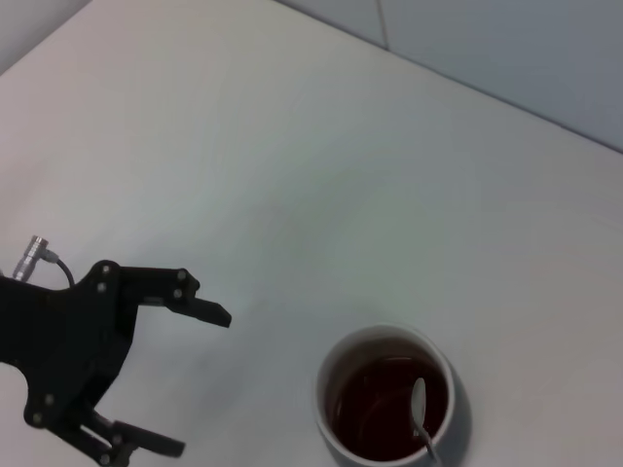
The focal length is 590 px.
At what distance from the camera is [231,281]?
48.4cm

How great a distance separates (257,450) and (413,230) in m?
0.201

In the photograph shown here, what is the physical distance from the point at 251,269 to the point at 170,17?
365 millimetres

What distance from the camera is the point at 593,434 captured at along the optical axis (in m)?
0.363

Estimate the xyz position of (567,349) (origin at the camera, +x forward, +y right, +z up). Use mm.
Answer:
(392, 164, -76)

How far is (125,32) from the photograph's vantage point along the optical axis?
69.3 centimetres

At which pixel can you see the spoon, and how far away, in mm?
[421,418], 373 mm

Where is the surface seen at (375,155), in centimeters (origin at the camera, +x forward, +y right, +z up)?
(51.4, 5.0, 7.0)

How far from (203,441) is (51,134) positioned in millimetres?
386

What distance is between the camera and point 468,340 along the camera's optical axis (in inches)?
16.20

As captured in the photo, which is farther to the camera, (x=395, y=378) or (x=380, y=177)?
(x=380, y=177)

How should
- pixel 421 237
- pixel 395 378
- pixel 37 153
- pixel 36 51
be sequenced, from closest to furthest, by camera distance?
1. pixel 395 378
2. pixel 421 237
3. pixel 37 153
4. pixel 36 51

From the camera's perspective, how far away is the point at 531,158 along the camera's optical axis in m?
0.472

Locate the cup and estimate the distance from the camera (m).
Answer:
[386,397], 0.396 m

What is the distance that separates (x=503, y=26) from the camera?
1.442 feet

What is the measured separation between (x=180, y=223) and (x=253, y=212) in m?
0.069

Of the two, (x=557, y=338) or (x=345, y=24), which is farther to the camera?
(x=345, y=24)

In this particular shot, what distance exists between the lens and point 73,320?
12.23 inches

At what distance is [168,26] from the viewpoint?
67.9cm
